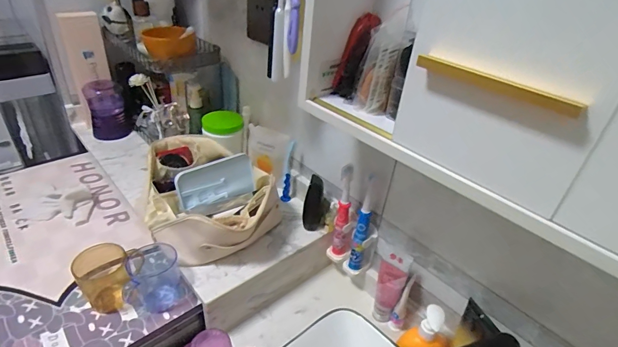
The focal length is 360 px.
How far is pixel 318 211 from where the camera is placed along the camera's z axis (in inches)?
27.31

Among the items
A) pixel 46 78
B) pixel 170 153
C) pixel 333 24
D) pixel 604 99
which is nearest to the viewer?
pixel 604 99

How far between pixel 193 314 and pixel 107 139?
0.527 metres

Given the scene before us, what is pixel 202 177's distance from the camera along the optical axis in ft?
2.159

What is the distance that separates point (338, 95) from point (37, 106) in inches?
51.34

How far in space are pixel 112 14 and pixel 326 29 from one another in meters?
0.552

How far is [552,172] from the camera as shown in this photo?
30.5 centimetres

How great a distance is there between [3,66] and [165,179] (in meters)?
0.444

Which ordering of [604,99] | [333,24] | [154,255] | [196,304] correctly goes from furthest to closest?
[154,255], [196,304], [333,24], [604,99]

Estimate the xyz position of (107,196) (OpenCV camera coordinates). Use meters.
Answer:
(-0.420, 0.049, 0.760)

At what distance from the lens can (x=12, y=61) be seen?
77.8 centimetres

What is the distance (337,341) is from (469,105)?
41.3cm

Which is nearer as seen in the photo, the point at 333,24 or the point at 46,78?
the point at 333,24

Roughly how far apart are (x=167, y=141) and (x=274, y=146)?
0.220m

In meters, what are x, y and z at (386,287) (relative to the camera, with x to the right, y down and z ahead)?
(0.133, 0.195, 0.622)

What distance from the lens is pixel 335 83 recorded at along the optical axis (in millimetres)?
511

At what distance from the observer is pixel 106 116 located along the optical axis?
0.849m

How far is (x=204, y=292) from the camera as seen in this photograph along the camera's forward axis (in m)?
0.569

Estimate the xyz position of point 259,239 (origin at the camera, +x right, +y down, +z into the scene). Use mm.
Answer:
(-91, 122, 667)

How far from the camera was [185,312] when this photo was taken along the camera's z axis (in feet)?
1.860

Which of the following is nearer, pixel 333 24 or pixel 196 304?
pixel 333 24

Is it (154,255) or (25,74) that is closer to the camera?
(154,255)

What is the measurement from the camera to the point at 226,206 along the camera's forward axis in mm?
677
